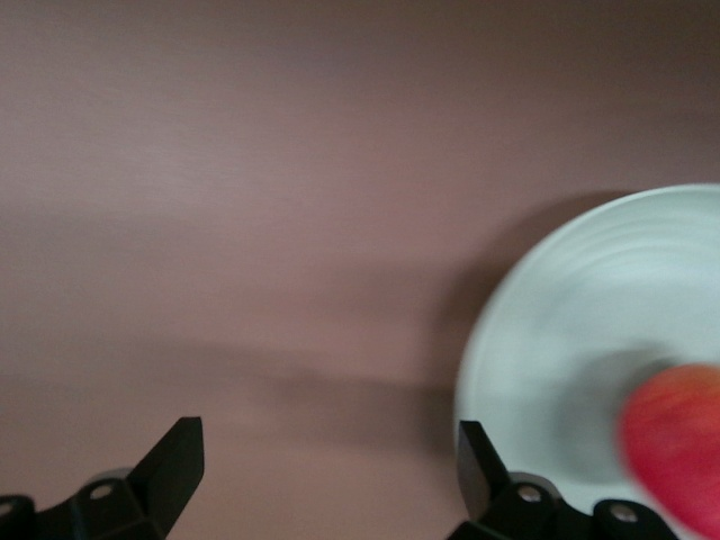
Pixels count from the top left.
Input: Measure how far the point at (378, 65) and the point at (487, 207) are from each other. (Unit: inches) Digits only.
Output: 3.8
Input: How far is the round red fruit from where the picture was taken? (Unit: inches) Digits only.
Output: 7.9
